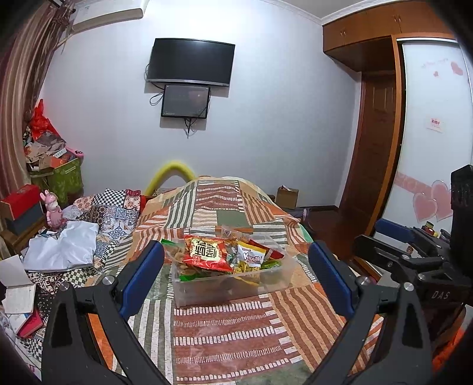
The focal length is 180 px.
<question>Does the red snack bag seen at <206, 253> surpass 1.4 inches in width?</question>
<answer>yep</answer>
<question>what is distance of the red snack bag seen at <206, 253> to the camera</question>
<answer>I'd estimate 12.0 inches.</answer>
